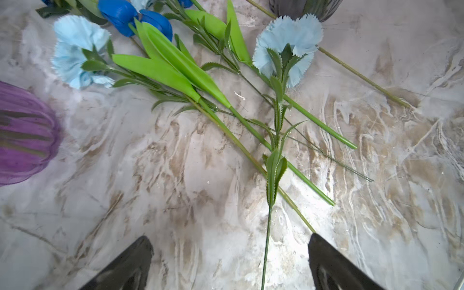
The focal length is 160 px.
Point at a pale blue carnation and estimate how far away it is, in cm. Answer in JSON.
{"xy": [300, 32], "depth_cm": 16.7}
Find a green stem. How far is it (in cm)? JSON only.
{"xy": [287, 99], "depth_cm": 20.9}
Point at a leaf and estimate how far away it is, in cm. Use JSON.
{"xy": [208, 65], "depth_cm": 21.6}
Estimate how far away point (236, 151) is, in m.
0.198
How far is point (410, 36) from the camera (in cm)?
23.2
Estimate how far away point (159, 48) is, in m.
0.168
